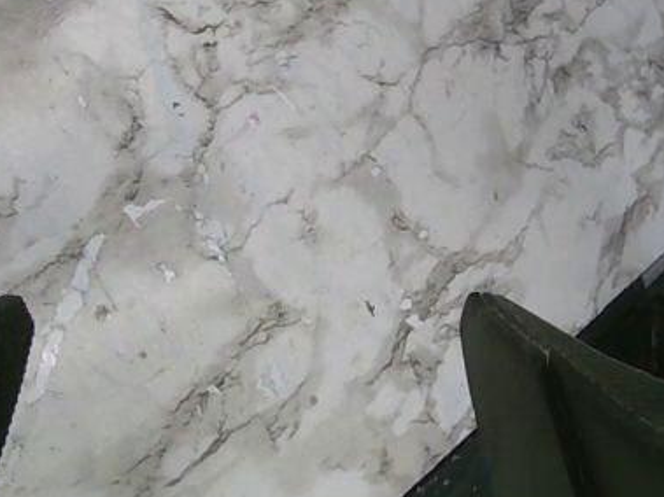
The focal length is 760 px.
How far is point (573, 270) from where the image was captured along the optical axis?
0.50 m

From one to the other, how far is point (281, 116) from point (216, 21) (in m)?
0.05

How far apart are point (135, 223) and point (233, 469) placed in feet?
0.35

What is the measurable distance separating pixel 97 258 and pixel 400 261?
164mm

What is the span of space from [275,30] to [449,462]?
0.23 meters

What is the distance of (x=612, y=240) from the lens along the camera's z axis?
0.54 m

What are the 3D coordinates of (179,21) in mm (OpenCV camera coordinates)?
(-60, -89, 291)

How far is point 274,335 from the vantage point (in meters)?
0.32

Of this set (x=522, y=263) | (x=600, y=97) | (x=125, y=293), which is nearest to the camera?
(x=125, y=293)

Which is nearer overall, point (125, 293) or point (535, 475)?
point (535, 475)

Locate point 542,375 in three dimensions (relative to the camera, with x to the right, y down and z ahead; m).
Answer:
(0.029, 0.018, 0.110)

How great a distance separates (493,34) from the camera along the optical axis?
44.3 cm

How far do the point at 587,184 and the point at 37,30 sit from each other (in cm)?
38.0

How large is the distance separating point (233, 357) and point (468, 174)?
0.18 metres

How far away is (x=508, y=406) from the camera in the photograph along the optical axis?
127 mm

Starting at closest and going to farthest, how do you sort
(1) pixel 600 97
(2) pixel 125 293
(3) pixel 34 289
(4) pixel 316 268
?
(3) pixel 34 289 < (2) pixel 125 293 < (4) pixel 316 268 < (1) pixel 600 97

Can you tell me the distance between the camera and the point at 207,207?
29.9cm

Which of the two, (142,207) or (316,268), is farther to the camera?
(316,268)

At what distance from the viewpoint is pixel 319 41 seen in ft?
1.13

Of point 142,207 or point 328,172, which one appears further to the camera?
point 328,172

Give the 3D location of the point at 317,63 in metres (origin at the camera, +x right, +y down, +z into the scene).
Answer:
(-0.007, -0.085, 0.344)

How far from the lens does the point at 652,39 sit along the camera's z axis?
596 mm

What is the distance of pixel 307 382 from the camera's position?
13.16 inches
